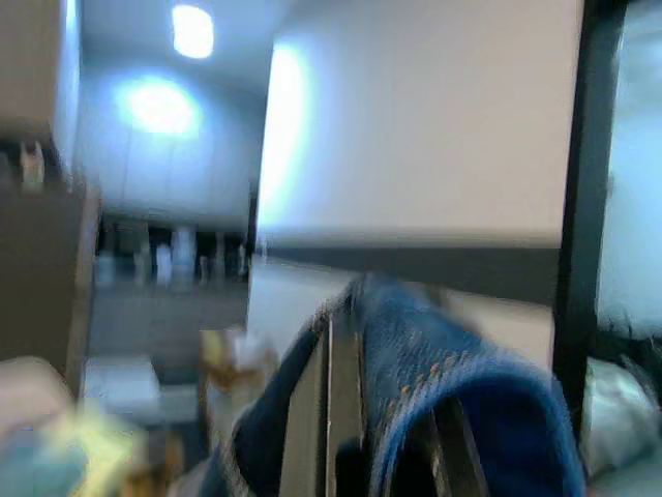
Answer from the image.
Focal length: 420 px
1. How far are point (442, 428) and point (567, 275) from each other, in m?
Roughly 0.879 metres in a straight line.
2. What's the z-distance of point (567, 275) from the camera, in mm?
Approximately 824 millimetres.
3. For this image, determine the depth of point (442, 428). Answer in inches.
It's about 2.5 inches away.
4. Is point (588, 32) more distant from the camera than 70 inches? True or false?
False
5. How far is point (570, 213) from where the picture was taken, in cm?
It's roughly 82.5 centimetres from the lens.
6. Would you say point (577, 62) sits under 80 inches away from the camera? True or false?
True
